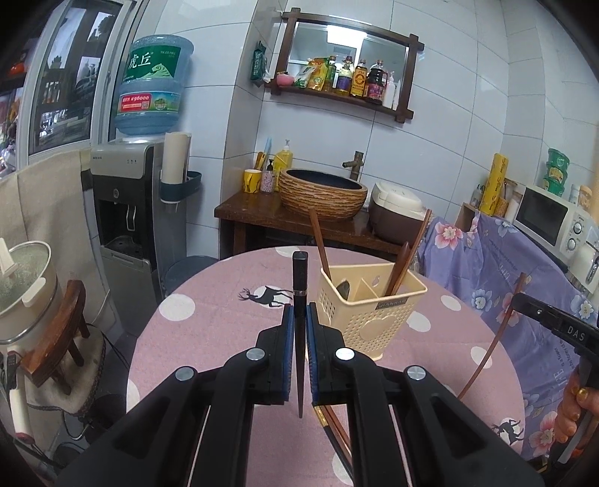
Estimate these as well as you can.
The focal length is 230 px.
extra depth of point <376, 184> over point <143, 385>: 66 centimeters
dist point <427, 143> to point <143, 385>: 145 centimeters
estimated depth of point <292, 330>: 10 centimeters
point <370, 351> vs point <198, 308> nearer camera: point <370, 351>
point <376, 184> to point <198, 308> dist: 80 centimeters
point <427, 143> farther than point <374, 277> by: 71 centimeters
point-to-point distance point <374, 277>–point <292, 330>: 25 centimeters
